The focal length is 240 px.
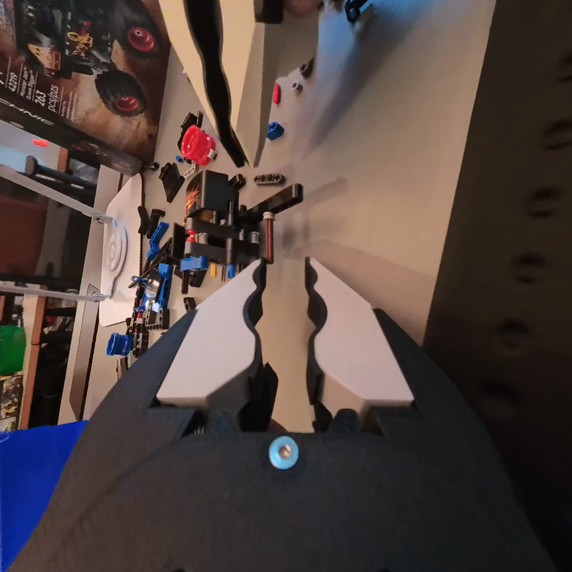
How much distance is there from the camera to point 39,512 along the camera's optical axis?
0.239 meters

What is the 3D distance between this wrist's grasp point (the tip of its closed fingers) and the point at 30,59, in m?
0.339

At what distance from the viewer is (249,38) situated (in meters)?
0.098

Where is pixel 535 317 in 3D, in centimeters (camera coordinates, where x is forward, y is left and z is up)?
(7.7, -8.0, -1.0)

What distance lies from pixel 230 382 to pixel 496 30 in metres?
0.170

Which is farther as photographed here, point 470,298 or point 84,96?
point 84,96

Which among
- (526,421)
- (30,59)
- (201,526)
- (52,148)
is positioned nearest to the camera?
(201,526)

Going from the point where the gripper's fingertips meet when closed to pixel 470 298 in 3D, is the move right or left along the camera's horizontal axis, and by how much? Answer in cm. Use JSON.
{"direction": "right", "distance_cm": 6.9}

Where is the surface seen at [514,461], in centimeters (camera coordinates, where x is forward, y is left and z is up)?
(7.6, -7.3, -5.6)

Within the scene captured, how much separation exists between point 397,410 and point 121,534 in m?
0.060

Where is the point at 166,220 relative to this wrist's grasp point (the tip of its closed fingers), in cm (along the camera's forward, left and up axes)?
(14.7, 14.9, 6.6)

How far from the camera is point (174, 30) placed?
0.384ft

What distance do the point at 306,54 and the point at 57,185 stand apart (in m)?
1.403

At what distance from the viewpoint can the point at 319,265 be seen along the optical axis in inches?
4.79

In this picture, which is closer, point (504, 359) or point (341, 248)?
point (504, 359)

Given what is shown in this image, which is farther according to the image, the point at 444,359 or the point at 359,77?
the point at 359,77

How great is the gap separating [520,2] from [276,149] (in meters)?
0.137

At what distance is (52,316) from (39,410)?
0.560 m

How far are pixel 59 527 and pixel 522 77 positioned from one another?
0.178 m

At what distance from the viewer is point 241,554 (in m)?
0.038

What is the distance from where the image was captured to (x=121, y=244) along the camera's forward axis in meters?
0.366

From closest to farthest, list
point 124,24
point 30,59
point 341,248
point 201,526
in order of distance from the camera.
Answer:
point 201,526 → point 341,248 → point 30,59 → point 124,24

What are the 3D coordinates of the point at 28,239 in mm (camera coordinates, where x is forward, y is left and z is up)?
(1047, 1122, 203)

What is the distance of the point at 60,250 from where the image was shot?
3.726ft

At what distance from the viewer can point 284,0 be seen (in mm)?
99

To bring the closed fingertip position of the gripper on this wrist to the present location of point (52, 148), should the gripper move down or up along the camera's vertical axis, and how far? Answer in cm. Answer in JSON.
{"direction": "up", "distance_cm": 75.0}

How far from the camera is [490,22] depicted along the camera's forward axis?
108 mm
